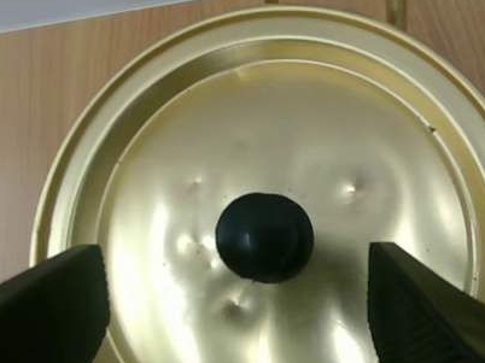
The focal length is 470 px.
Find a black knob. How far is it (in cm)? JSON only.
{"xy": [266, 236], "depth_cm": 13.1}
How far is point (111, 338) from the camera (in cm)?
15.8
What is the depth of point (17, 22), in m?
0.271
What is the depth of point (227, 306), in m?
0.151
